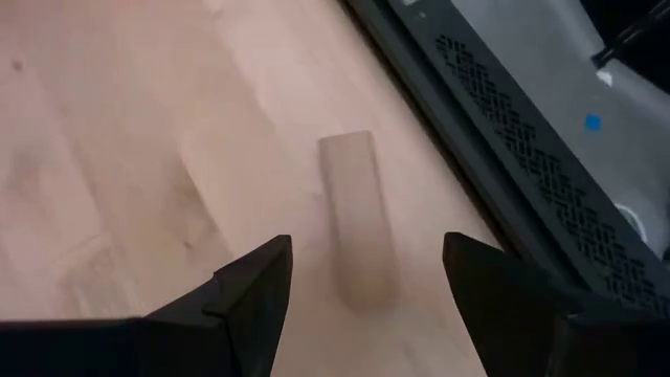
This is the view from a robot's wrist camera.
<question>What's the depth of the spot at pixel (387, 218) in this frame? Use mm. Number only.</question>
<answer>163</answer>
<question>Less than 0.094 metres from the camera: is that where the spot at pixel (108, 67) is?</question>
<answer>No.</answer>
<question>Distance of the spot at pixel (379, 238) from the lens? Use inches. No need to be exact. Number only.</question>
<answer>6</answer>
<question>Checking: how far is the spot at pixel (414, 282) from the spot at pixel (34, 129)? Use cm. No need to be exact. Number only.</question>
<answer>21</answer>
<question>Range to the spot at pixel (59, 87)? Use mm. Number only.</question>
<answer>177</answer>
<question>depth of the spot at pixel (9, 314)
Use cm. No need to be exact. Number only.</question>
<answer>15</answer>
